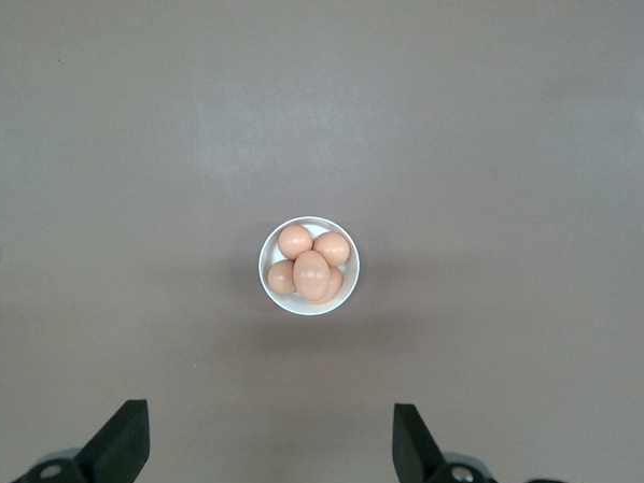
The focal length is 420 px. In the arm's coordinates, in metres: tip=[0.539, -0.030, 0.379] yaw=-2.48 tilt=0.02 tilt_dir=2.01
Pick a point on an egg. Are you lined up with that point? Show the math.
Egg: pixel (310, 274)
Spot straight below the gripper: (291, 271)
Error right in the image ≈ 0.022 m
Error up in the image ≈ -0.001 m
Image right, in the arm's axes = (cos(yaw), sin(yaw)) = (cos(-2.48), sin(-2.48)) = (-0.789, -0.614)
Image up, in the arm's axes = (-sin(yaw), cos(yaw)) = (0.614, -0.789)
Move = error right × image right + error up × image up = 0.022 × (-0.789, -0.614) + (-0.001) × (0.614, -0.789) = (-0.018, -0.013) m
Goal = tip + move = (0.539, -0.030) + (-0.018, -0.013) = (0.521, -0.043) m
Length of the move = √((-0.018)² + (-0.013)²) = 0.022 m
Lined up (within 0.02 m)? 0.022 ≥ 0.02, so no
